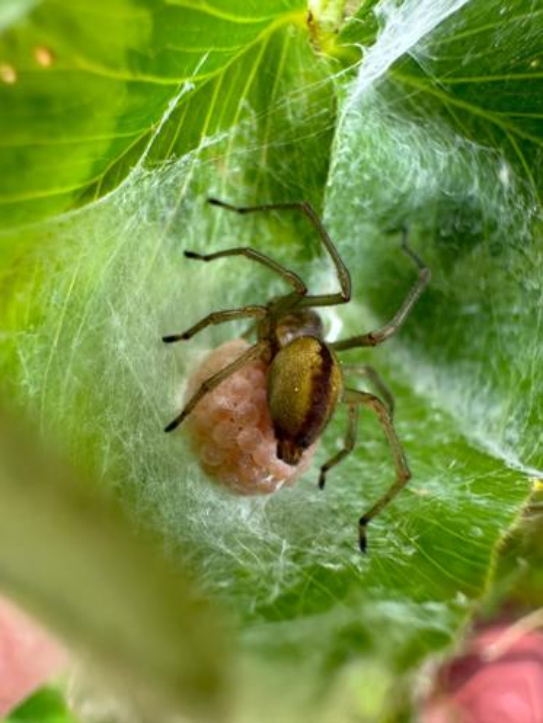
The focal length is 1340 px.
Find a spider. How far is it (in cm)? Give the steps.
Pixel: (309, 358)
Edges: (248, 207), (364, 550)
Size in the image = sqrt((364 - 248)^2 + (550 - 207)^2) = 362 px
Real size: about 2.1 cm
Depth = focal length * real size / size in the image = 1340 * 2.1 / 362 = 7.8 cm
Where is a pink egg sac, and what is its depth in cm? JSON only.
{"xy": [238, 426], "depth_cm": 7.6}
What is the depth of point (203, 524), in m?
0.071
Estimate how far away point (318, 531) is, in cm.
7.6
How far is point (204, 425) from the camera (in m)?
0.075
